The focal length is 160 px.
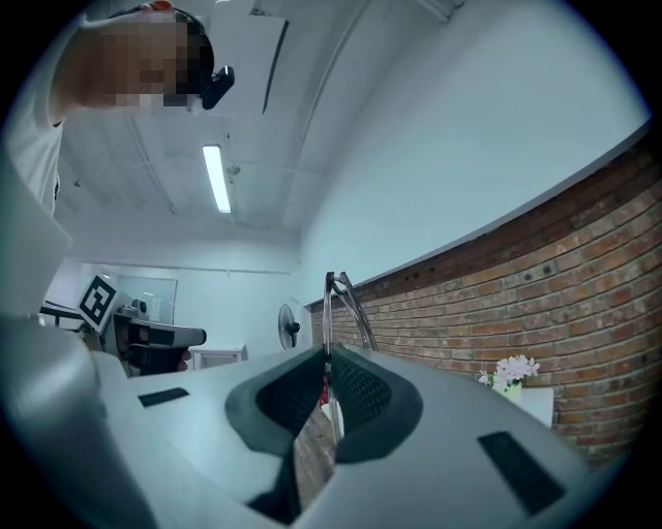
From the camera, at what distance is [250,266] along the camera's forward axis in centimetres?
281.7

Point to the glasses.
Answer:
[328,311]

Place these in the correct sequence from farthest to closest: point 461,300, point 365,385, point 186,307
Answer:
point 186,307 > point 461,300 > point 365,385

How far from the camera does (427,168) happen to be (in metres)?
0.648

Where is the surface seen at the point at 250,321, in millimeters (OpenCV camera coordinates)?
(-1403, 962, 2521)

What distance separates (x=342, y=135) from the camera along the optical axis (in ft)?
4.927

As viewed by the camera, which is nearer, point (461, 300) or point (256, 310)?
point (461, 300)

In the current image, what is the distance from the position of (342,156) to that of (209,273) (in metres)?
2.905

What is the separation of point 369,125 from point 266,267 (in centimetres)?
273.5

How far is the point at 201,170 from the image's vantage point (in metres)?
1.743

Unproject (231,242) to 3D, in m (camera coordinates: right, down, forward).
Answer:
(-1.966, -0.507, 2.793)

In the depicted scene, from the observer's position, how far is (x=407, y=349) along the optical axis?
0.878 metres

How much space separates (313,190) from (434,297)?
2.209m

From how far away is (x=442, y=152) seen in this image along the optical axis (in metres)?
0.557

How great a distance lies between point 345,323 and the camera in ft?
5.416

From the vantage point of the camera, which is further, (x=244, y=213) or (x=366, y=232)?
(x=244, y=213)

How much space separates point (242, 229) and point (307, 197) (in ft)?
5.178

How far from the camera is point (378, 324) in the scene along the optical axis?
1.168 meters
